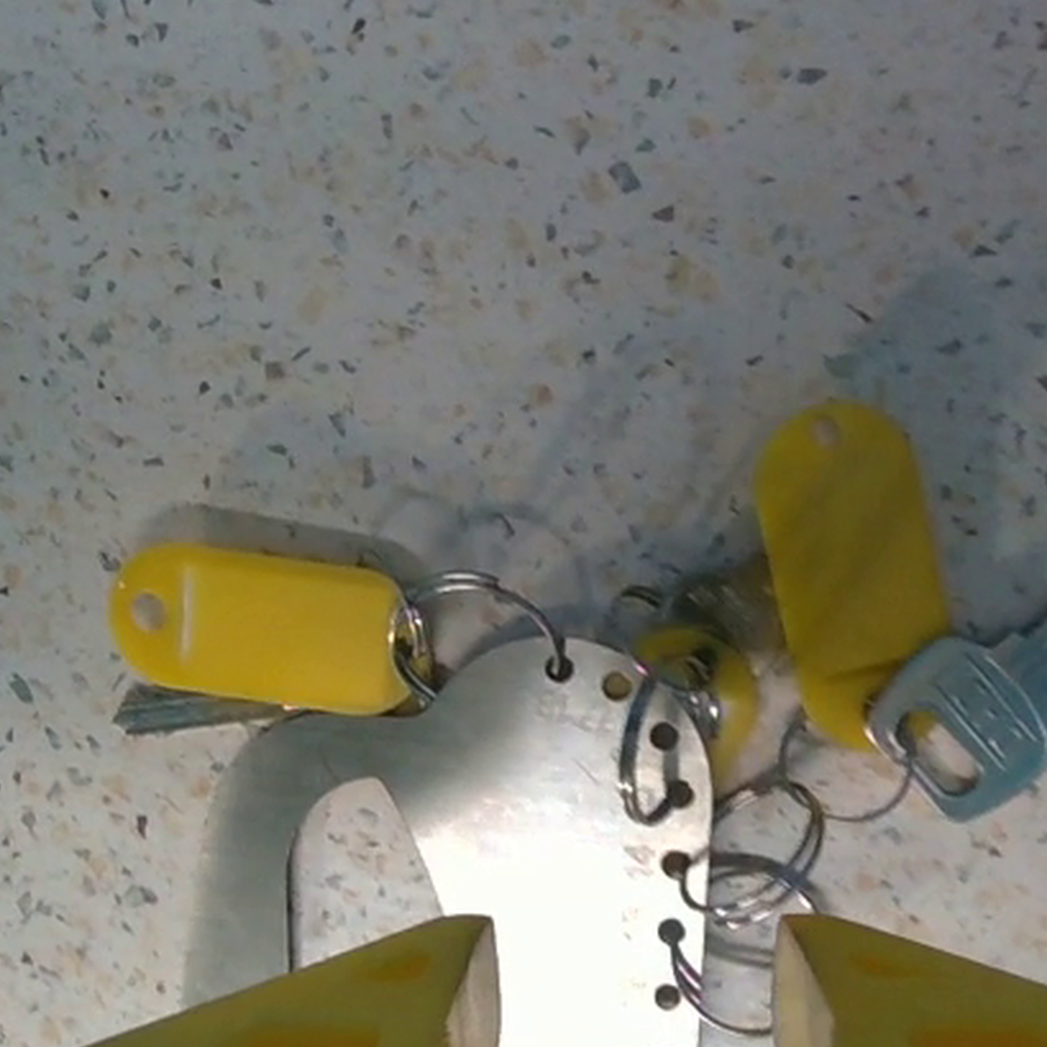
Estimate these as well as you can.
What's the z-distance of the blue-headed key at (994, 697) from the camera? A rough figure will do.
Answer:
I'd estimate 0.14 metres.
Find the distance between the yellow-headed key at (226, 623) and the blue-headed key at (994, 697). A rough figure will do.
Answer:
It comes to 0.11 metres.
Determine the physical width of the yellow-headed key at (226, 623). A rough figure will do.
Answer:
Maybe 0.02 metres.
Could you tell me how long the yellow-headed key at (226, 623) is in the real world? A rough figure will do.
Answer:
Looks like 0.04 metres.
